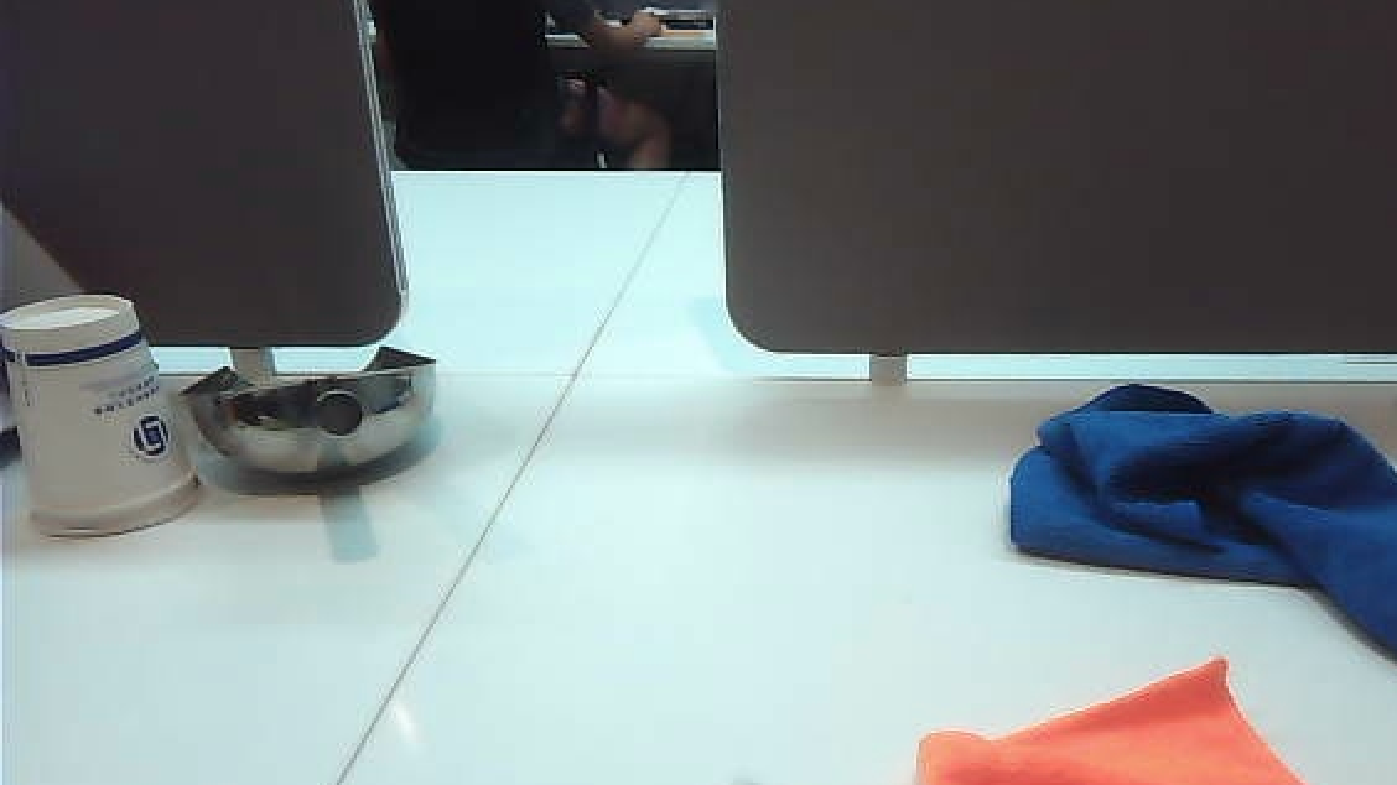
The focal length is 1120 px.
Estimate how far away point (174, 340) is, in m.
0.682
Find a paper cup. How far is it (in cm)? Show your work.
Pixel: (97, 414)
Edges: (80, 296), (119, 533)
Span in the image = sqrt((119 - 80)^2 + (533 - 296)^2) = 240 px
Real span ≈ 11.2 cm
Distance = focal length * real span / span in the image = 1120 * 11.2 / 240 = 52.3 cm
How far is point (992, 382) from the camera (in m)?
0.715
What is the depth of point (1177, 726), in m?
0.383
